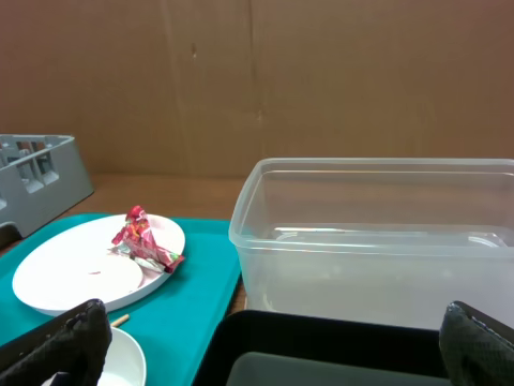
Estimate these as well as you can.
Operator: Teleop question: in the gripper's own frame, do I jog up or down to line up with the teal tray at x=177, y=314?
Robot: down
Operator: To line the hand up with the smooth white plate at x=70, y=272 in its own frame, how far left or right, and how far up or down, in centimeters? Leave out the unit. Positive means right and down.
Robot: -23.9, 18.2
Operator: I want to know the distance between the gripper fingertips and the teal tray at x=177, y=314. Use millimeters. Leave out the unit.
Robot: 281
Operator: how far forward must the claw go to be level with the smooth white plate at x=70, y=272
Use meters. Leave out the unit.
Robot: 0.253
